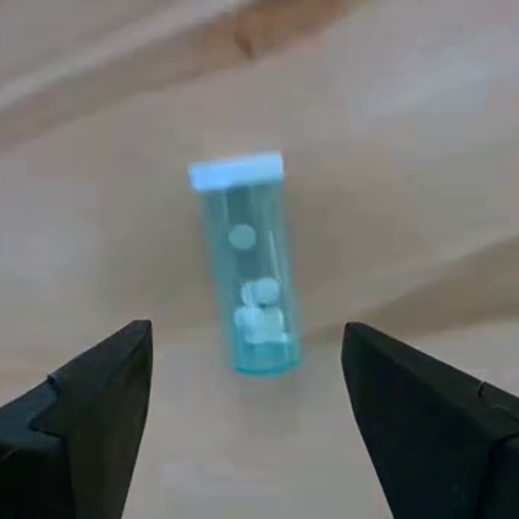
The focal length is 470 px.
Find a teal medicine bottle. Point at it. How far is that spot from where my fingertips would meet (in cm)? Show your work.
Where the fingertips would meet: pixel (256, 345), depth: about 11.0 cm
Teal medicine bottle: pixel (250, 274), depth: about 14.7 cm
Forward = object depth - fingertip depth = 14.7 - 11.0 = 3.7 cm
Right of the fingertips: about 0.1 cm
Down from the fingertips: about -1.6 cm
Distance = sqrt(forward^2 + right^2 + down^2) = sqrt(3.7^2 + 0.1^2 + (-1.6)^2) = 4.0 cm
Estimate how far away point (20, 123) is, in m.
0.152
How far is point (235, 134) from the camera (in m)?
0.147
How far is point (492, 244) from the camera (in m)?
0.148
